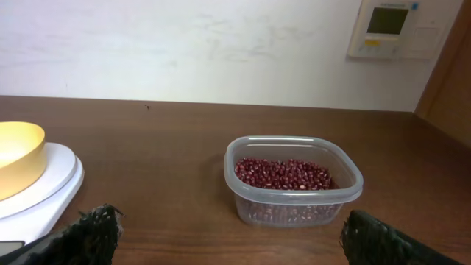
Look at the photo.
Relative to my fingers, the beans is on my right.
Along the gripper's pointing direction, the beans lies ahead of the fingertips by 7.6 inches.
